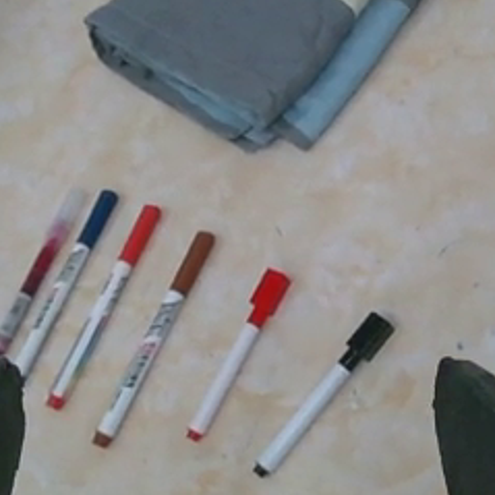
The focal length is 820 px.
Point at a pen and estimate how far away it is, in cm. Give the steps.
Position in the image: (204, 239)
Edge pixels: (98, 446), (208, 232)
Size in pixels = sqrt((208 - 98)^2 + (446 - 232)^2) = 241 px
True size ≈ 14.1 cm
Distance = focal length * true size / size in pixels = 820 * 14.1 / 241 = 48.0 cm
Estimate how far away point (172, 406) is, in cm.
46.2
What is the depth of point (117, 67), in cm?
60.2
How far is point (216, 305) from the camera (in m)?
0.481
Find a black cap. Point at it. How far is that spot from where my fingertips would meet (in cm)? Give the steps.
Where the fingertips would meet: at (232, 371), depth ≈ 14.9 cm
Black cap: at (365, 342), depth ≈ 42.5 cm
Ahead = object depth - fingertip depth = 42.5 - 14.9 = 27.6 cm
Right of the fingertips ≈ 6.3 cm
Down from the fingertips ≈ 2.2 cm
Total distance = sqrt(ahead^2 + right^2 + down^2) = sqrt(27.6^2 + 6.3^2 + 2.2^2) = 28.4 cm
